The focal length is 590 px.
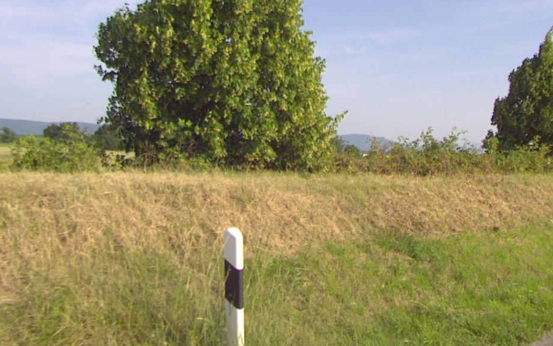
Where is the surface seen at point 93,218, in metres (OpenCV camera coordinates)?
(-1.46, 0.35, 4.75)

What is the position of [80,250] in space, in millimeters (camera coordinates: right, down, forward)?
(-1450, 548, 4389)

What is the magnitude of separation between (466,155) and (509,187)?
5053 mm

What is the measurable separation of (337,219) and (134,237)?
2517mm

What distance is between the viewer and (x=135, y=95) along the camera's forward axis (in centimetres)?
917

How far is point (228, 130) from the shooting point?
1079 centimetres

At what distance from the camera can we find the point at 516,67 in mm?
21984

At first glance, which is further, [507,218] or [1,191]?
[507,218]

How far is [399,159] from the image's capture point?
12.8 m

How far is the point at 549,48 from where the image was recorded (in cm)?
2137

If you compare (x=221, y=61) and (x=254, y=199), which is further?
(x=221, y=61)

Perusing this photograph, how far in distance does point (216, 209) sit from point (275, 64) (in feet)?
13.9

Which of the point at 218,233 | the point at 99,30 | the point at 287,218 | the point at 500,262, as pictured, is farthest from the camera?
the point at 99,30

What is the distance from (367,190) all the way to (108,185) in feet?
11.5

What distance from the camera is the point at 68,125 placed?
7.78 metres

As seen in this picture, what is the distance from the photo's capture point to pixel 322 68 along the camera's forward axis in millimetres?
11056

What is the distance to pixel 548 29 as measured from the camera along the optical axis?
70.3ft

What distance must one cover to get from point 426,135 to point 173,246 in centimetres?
1112

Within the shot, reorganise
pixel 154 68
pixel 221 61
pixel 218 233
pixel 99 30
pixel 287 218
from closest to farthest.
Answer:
pixel 218 233, pixel 287 218, pixel 221 61, pixel 154 68, pixel 99 30

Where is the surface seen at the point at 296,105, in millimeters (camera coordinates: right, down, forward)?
(315, -1056, 9660)

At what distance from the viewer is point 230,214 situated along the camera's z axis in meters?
5.65

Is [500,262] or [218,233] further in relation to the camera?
[500,262]

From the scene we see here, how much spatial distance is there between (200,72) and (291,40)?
1.54 m
